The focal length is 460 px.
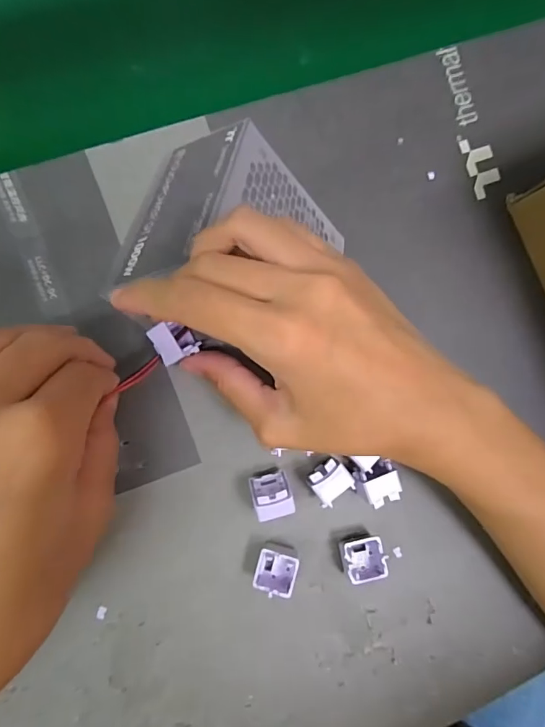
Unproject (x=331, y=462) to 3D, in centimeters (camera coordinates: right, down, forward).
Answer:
(3.0, 5.0, 23.0)

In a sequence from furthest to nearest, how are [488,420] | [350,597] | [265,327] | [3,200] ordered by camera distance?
1. [350,597]
2. [3,200]
3. [488,420]
4. [265,327]

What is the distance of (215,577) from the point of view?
241mm

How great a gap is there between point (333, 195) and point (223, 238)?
8.8 centimetres

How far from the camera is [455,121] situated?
258 mm

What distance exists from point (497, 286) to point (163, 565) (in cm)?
23.9

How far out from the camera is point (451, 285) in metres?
0.260

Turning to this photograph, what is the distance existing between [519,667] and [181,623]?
0.200 m

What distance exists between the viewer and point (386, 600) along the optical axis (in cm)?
25.2

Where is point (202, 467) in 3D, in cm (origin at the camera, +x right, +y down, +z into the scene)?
(-3.7, 5.4, 24.1)

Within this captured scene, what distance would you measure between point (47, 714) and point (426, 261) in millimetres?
307

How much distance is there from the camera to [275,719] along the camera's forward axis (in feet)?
0.803

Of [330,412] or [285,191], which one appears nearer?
[330,412]

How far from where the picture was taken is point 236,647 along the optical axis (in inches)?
9.59

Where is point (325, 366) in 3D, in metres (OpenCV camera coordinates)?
(0.020, 0.001, 0.172)

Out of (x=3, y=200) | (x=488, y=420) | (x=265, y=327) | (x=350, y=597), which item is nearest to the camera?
(x=265, y=327)

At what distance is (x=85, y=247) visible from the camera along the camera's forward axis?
231 millimetres

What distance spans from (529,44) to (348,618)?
1.124 feet

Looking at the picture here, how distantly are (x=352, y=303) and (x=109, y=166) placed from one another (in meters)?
0.146

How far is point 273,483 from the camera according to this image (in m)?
0.231

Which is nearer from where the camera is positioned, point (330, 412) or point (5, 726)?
point (330, 412)

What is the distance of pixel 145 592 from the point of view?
237mm

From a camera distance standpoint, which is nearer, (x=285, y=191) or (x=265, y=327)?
(x=265, y=327)
